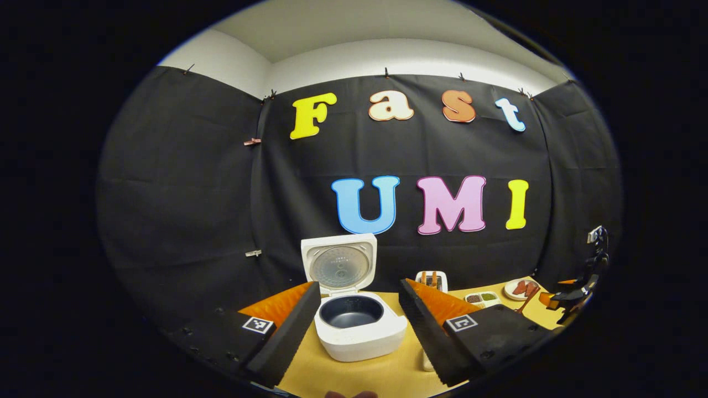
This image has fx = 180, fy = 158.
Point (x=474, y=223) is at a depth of 27.2 inches.
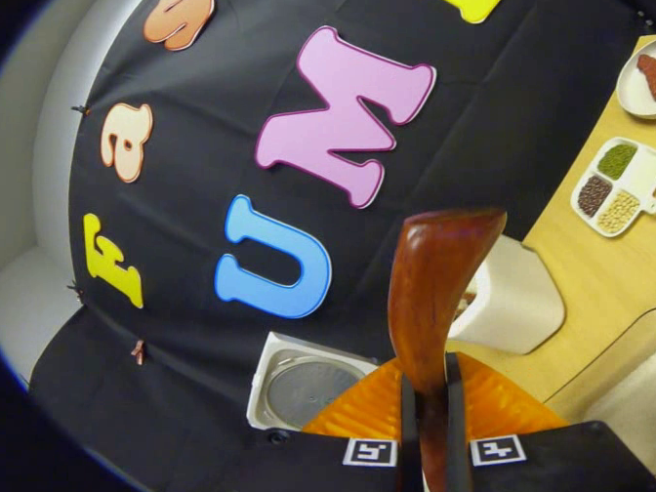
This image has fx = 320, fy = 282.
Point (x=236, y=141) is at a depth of 26.8 inches.
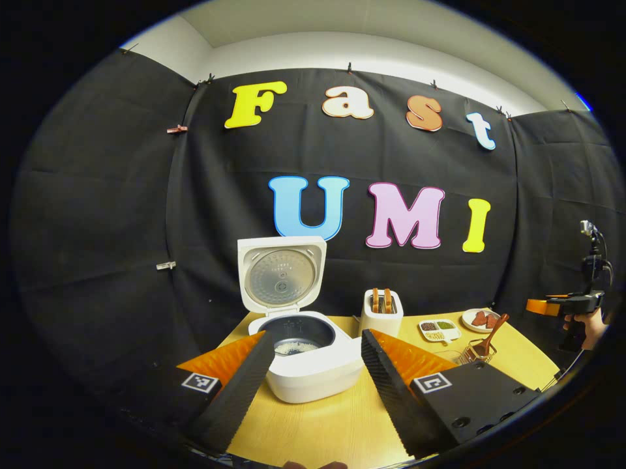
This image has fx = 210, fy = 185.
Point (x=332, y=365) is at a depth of 12.6 inches.
